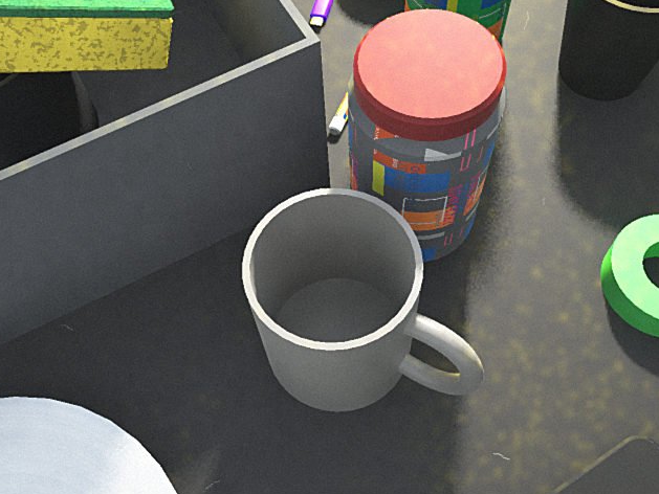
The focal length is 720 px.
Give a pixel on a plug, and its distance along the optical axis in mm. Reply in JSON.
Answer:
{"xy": [322, 5], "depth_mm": 483}

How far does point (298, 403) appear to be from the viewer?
363 mm

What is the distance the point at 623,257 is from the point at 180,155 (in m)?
0.229

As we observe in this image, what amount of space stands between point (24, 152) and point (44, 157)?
4.59 inches

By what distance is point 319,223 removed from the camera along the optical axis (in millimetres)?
336

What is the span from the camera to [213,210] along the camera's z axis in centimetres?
38.2

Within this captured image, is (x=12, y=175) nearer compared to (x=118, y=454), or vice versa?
(x=12, y=175)

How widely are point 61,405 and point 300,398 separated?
0.115 metres

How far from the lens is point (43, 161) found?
0.960 feet

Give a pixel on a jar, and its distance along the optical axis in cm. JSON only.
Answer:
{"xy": [425, 120], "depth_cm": 28.9}

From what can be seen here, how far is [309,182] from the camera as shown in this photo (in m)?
0.407

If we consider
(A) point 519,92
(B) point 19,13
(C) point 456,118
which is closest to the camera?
(C) point 456,118

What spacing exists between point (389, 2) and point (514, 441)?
301 mm

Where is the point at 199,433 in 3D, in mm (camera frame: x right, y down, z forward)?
(-65, 93, 358)

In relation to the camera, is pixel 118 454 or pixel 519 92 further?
pixel 519 92

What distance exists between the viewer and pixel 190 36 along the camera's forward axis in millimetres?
481

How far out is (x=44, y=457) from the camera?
34.4 centimetres

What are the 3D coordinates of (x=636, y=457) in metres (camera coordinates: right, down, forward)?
(0.142, 0.098, 0.337)

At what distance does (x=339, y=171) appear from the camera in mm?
428
